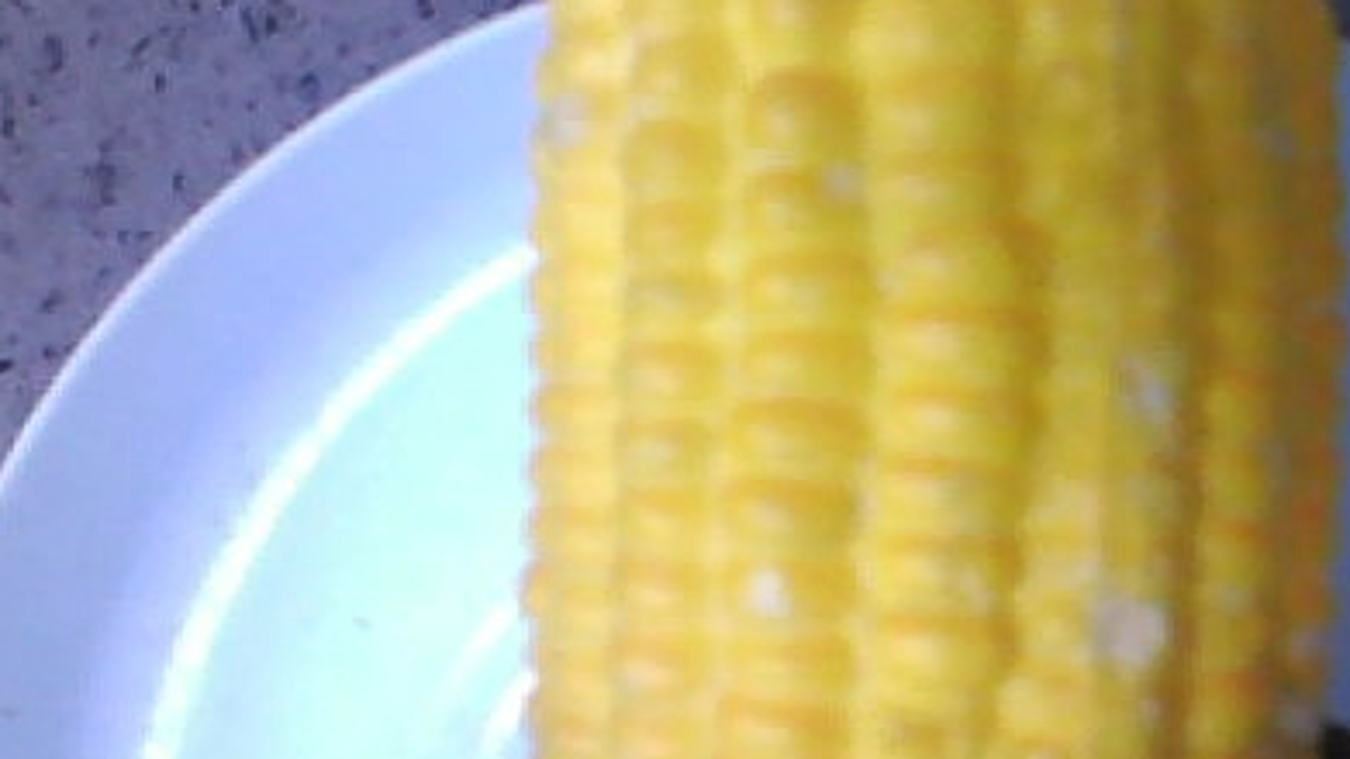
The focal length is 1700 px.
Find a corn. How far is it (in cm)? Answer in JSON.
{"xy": [940, 222], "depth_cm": 9.0}
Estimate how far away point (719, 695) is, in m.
0.091
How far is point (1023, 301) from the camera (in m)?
0.089
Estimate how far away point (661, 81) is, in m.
0.095
